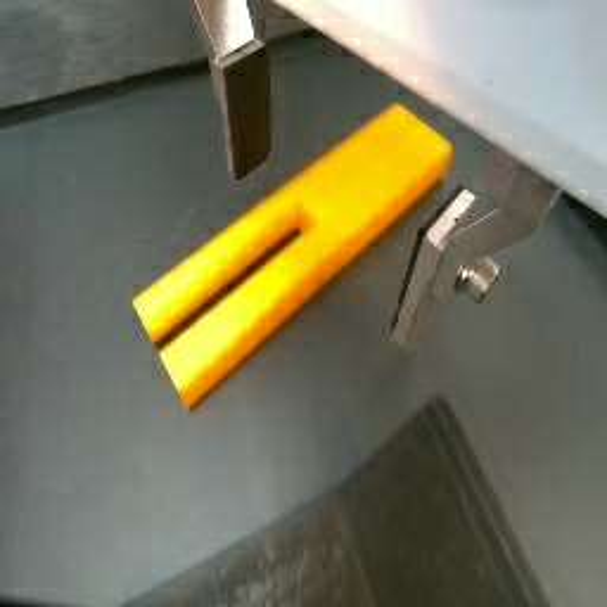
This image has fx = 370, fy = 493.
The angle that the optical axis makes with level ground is 55°.
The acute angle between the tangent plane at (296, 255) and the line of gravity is 89°.
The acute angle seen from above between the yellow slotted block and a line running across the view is 40°.
